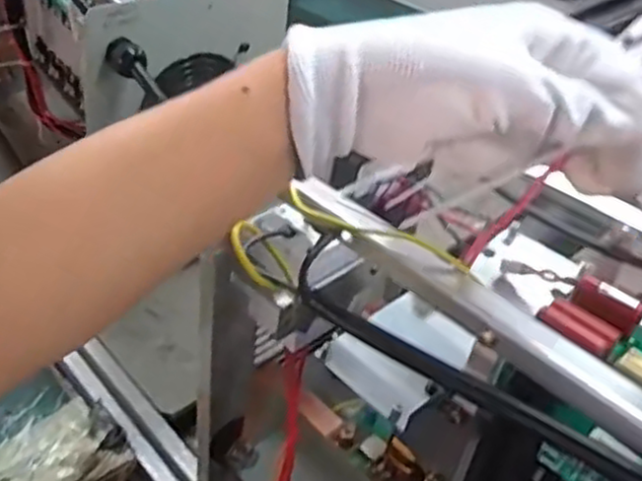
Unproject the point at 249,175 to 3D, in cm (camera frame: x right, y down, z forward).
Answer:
(-3.0, -2.7, 29.4)

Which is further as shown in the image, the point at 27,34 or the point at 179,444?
the point at 27,34

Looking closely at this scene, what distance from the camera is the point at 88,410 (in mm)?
591

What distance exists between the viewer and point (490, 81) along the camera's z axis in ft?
0.897

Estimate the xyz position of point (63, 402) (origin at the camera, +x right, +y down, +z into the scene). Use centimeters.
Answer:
(-22.4, 14.1, 60.0)

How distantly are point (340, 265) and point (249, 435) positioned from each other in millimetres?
204

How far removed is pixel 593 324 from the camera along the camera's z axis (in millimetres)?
376

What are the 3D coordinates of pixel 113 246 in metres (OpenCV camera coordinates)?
(-0.081, 0.003, 0.270)

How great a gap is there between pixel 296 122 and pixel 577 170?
0.394 ft

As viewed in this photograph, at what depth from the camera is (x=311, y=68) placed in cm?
27.6

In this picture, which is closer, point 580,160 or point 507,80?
point 507,80

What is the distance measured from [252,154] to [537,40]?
0.120 metres

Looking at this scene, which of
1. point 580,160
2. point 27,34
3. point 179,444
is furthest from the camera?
point 27,34

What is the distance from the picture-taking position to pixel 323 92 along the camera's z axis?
28.0 centimetres

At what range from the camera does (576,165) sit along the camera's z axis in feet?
1.034

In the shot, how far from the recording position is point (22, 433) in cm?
57.6

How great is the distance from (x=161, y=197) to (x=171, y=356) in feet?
1.395

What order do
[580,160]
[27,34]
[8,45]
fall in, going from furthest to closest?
[8,45]
[27,34]
[580,160]

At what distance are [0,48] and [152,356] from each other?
0.509 metres

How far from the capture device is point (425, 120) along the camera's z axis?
0.966 feet

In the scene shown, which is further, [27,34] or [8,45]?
[8,45]

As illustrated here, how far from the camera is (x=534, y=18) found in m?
0.297

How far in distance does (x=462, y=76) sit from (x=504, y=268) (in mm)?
198
